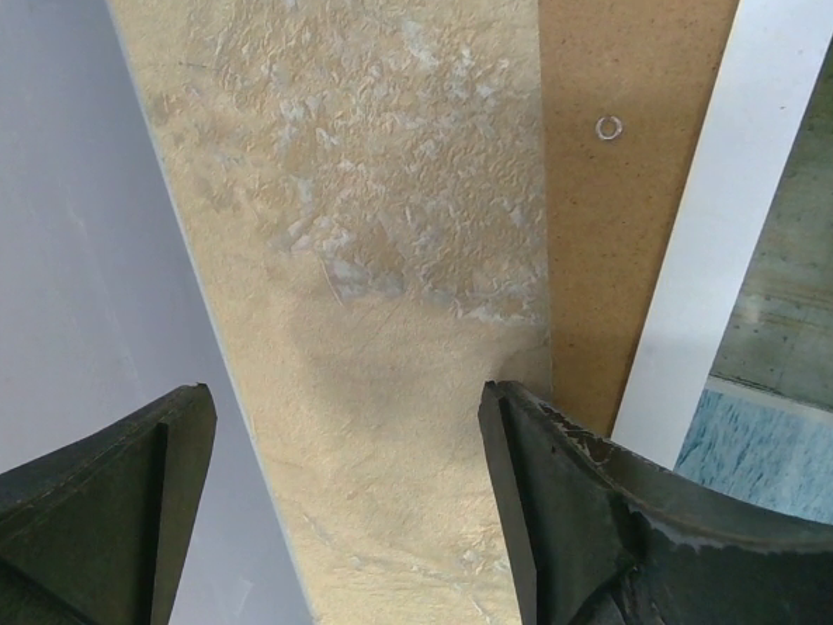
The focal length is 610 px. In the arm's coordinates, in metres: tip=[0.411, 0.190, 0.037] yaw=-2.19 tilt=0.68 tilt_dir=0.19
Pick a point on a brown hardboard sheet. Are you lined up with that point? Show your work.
Brown hardboard sheet: at (635, 7)
Spot straight below the gripper: (391, 362)
Gap right in the picture ≈ 0.051 m
Gap up in the picture ≈ 0.085 m
Picture right, in the arm's axes = (cos(yaw), sin(yaw)) = (cos(-2.19), sin(-2.19)) = (-0.580, -0.814)
Picture up, in the arm's axes = (-sin(yaw), cos(yaw)) = (0.814, -0.580)
Move = gap right · picture right + gap up · picture up = 0.051 · (-0.580, -0.814) + 0.085 · (0.814, -0.580) = (0.040, -0.091) m
New position = tip + move = (0.411, 0.190) + (0.040, -0.091) = (0.451, 0.099) m
Distance to move = √(0.040² + (-0.091)²) = 0.099 m
Lined up (within 0.02 m)? 0.099 ≥ 0.02, so no
